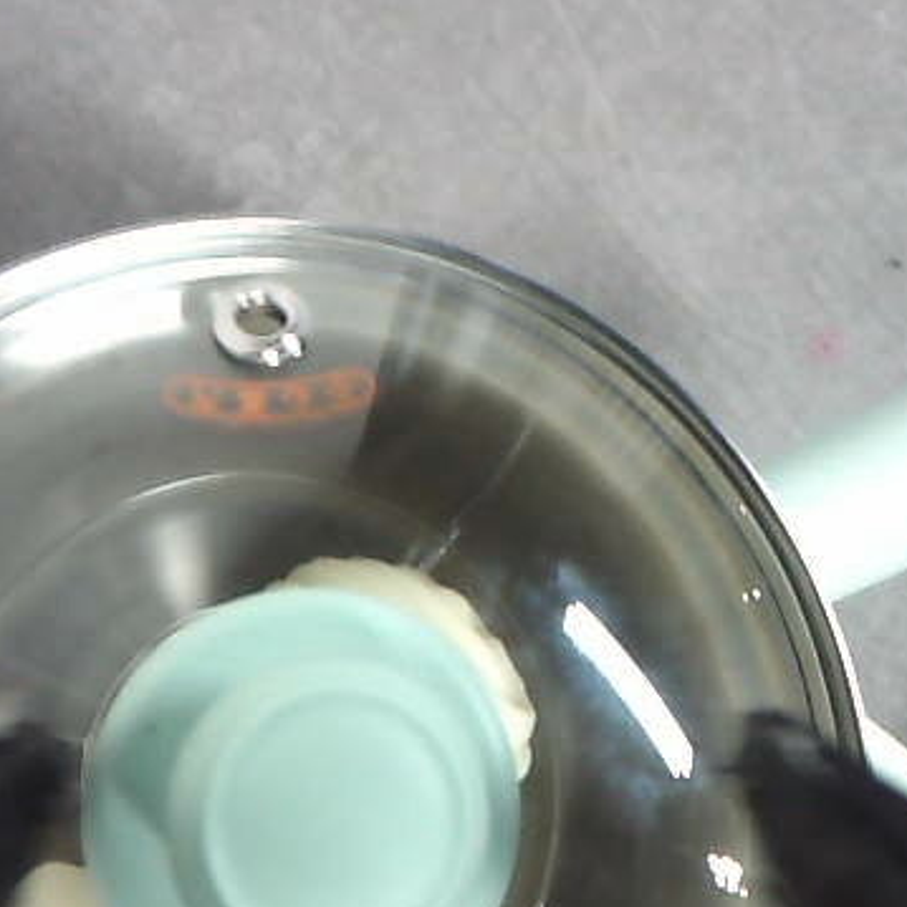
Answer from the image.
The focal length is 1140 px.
Tell me the sideways offset of the green knob relative to the end effector. [centimeters]
-> Left: 0.8 cm
what depth is the green knob at
(A) 5.0 cm
(B) 10.5 cm
-> B
